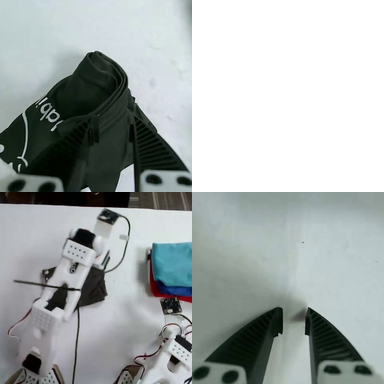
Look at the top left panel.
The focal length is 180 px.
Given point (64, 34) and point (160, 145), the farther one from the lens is point (64, 34).
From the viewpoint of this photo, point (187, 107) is 0.21 meters away.
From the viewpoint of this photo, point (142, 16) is 0.20 meters away.
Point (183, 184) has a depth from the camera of 0.07 meters.
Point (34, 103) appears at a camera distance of 0.22 meters.
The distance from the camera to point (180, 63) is 0.20 meters.
